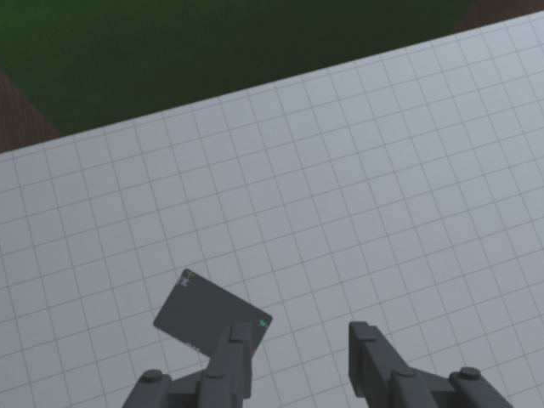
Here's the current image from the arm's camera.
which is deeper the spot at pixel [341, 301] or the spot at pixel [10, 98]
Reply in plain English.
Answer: Of the pair the spot at pixel [341, 301] and the spot at pixel [10, 98], the one farther out is the spot at pixel [10, 98].
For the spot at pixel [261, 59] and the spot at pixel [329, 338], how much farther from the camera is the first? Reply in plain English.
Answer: The depth of the spot at pixel [261, 59] minus the depth of the spot at pixel [329, 338] comes out to 723 millimeters.
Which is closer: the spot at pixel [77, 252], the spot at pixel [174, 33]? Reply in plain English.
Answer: Of the spot at pixel [174, 33] and the spot at pixel [77, 252], the one nearer the lens is the spot at pixel [77, 252].
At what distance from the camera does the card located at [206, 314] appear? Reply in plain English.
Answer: The camera sees the card located at [206, 314] at a depth of 433 millimeters.
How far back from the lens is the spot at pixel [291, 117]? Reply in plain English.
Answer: The distance between the lens and the spot at pixel [291, 117] is 475 millimeters.
